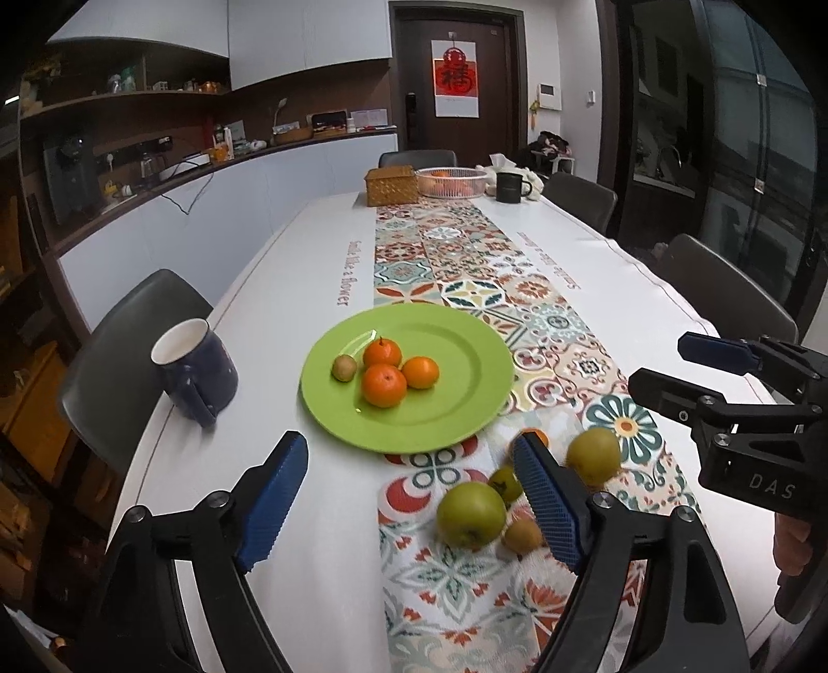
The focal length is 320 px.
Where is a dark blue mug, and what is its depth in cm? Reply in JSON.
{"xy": [200, 375], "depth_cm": 27.2}
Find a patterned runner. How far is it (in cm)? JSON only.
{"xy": [461, 611], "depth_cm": 16.2}
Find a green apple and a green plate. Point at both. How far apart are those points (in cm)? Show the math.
Green apple: pixel (472, 510), depth ≈ 18.1 cm
Green plate: pixel (472, 358), depth ≈ 34.4 cm
Gap across the image ≈ 9.7 cm
Depth gap = 34.4 − 18.1 = 16.3 cm
Distance = √(gap across the image² + depth gap²) = √(9.7² + 16.3²) = 19.0 cm
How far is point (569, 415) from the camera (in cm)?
28.4
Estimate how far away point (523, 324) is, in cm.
40.2
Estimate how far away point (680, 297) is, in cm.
44.5
